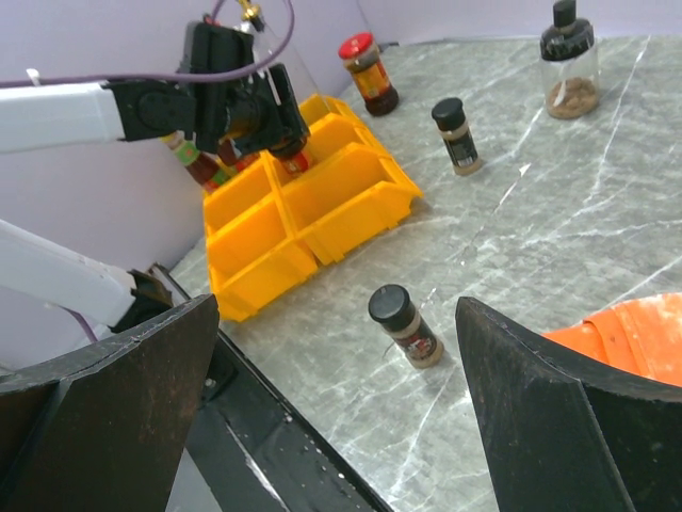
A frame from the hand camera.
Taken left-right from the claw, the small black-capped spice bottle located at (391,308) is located 1.7 in to the right.
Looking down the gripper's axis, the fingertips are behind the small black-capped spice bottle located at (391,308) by 4.9 in.
